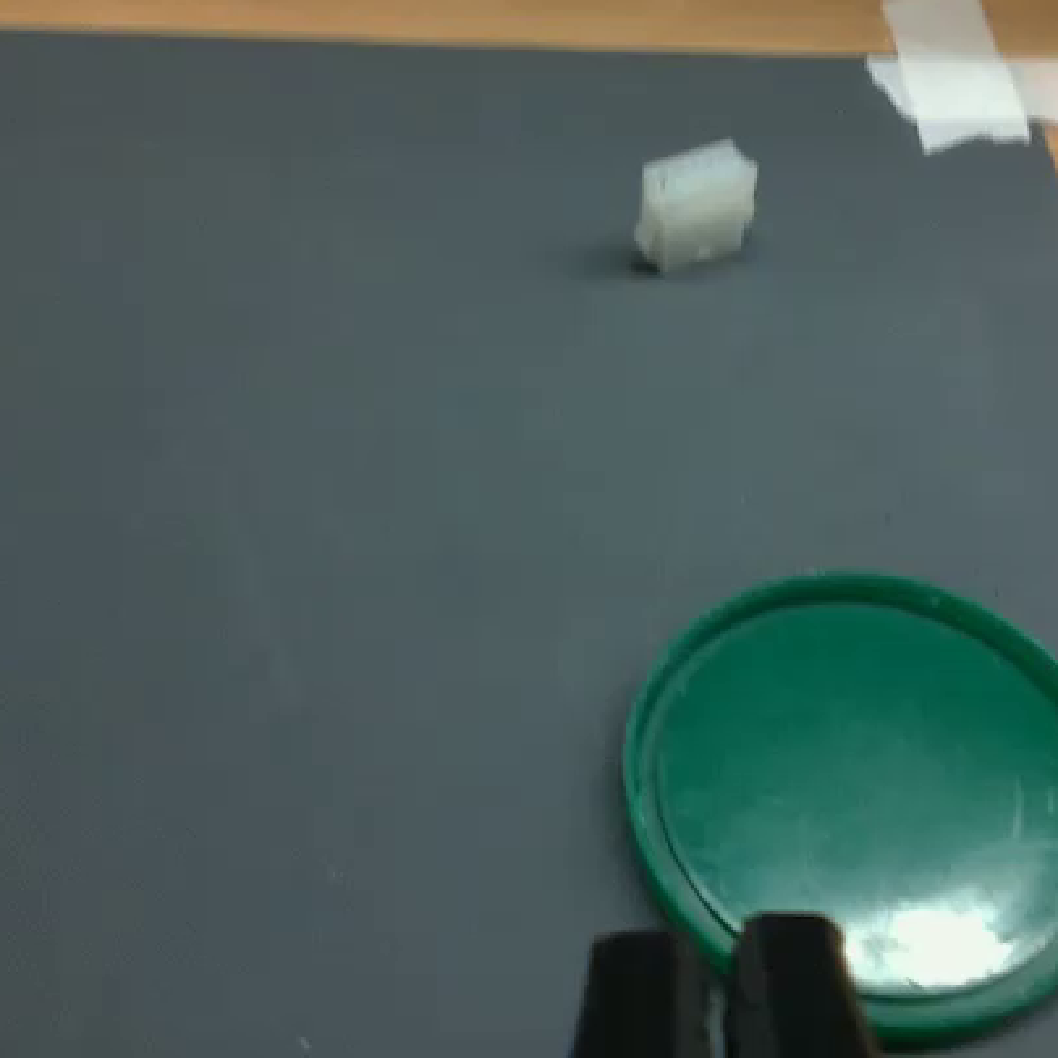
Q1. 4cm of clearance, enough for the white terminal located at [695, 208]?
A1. yes

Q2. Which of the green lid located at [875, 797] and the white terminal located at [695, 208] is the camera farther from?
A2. the white terminal

